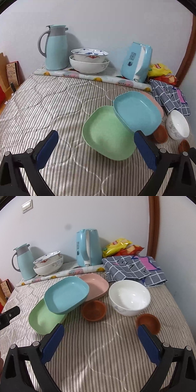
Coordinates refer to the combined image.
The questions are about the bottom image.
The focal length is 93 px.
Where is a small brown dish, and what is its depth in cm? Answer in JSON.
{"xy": [93, 311], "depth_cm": 28.1}
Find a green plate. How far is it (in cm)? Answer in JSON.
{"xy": [44, 318], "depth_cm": 27.3}
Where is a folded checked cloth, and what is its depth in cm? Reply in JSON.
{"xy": [134, 270], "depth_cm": 37.5}
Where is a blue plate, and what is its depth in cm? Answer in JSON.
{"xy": [66, 296], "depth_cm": 28.8}
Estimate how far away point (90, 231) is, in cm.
35.1
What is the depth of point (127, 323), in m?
0.25
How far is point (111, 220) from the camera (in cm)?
40.9
